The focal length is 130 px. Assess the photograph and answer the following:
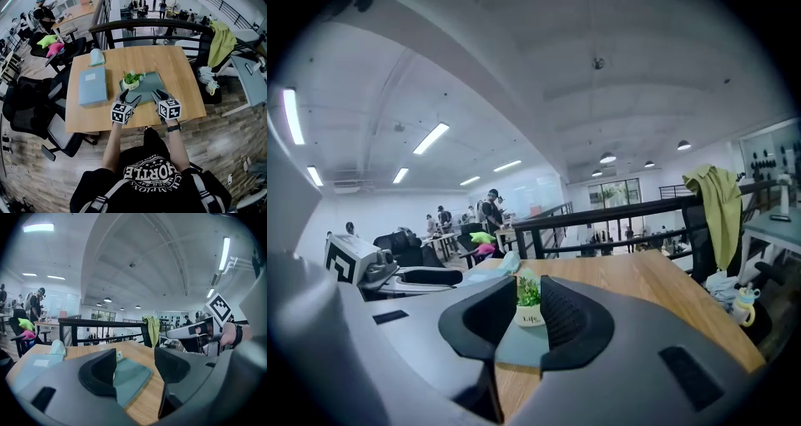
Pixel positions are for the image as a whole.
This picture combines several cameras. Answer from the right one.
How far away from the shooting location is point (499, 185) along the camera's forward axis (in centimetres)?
577.8

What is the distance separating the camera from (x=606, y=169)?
5594mm

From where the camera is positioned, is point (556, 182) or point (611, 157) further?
point (556, 182)

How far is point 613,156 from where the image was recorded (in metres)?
3.129

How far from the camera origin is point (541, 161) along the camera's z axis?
5.144 meters

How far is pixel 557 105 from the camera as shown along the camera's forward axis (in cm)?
258.6

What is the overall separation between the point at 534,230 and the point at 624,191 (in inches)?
264.30

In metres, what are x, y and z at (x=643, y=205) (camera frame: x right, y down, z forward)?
(0.681, -0.055, 0.622)

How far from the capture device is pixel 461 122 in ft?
8.403

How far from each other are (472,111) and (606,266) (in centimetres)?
369.8

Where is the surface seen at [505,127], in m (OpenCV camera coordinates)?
(-0.793, -2.609, 3.295)

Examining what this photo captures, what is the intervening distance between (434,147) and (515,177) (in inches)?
132.31

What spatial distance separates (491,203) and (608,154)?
3.512m

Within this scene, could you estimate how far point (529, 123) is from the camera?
1419 mm

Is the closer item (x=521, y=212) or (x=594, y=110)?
(x=594, y=110)

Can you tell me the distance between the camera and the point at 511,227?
2.339 metres

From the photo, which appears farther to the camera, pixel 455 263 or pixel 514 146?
pixel 514 146
